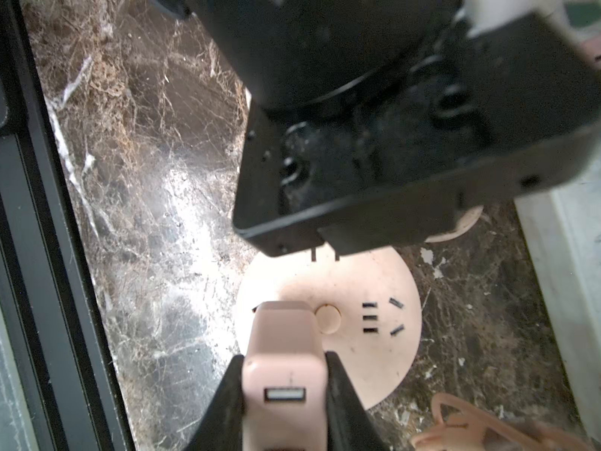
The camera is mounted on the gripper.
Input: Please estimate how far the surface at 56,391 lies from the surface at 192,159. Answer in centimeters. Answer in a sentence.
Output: I get 17.1 cm.
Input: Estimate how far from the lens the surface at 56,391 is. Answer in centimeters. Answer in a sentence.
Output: Its depth is about 15.9 cm.
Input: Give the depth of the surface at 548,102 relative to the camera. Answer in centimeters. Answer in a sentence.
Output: I'd say 3.7 cm.
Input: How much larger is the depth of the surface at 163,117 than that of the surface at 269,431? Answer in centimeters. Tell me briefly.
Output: Estimated 8.6 cm.
